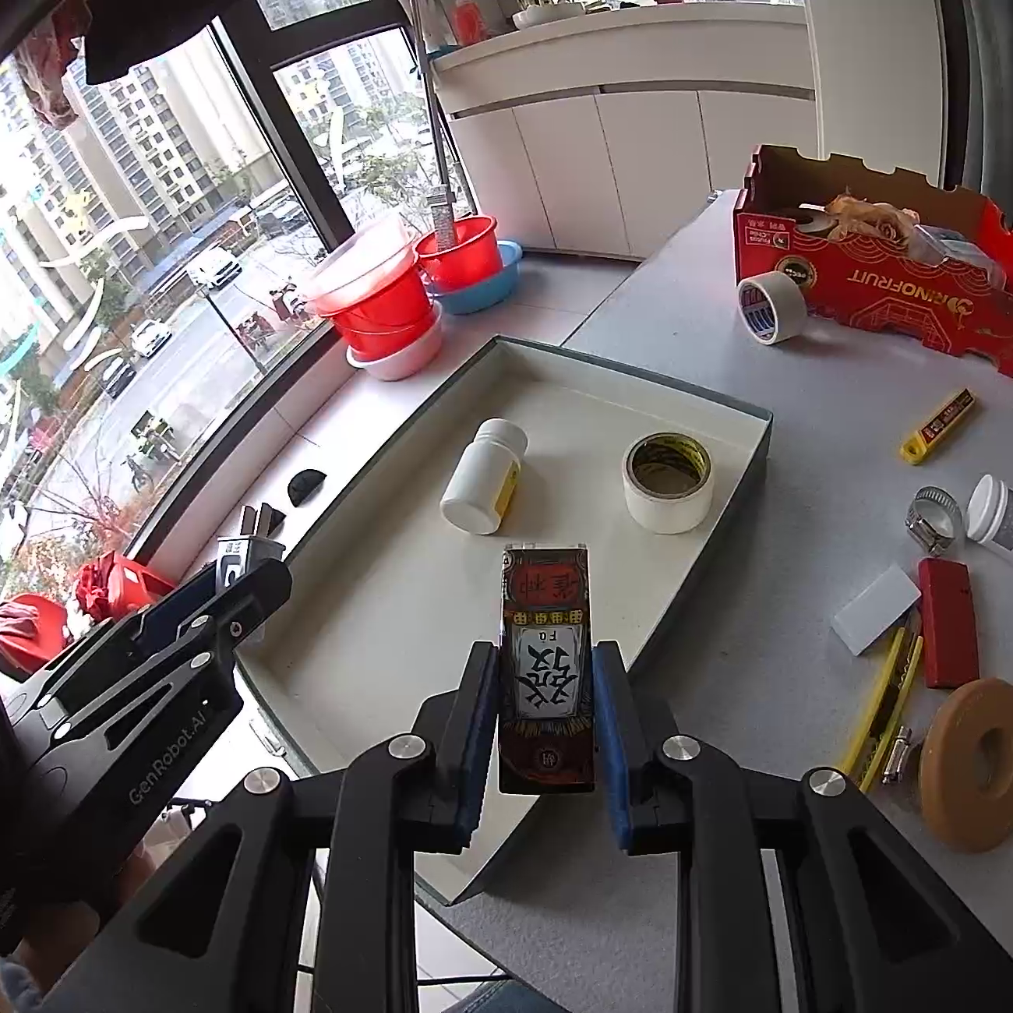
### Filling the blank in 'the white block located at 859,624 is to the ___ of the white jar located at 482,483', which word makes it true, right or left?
Right.

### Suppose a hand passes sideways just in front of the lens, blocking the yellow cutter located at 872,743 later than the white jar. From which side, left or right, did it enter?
Left.

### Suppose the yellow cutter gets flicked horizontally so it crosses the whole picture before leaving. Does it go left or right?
Left.

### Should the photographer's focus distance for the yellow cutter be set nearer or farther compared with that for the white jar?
Nearer.

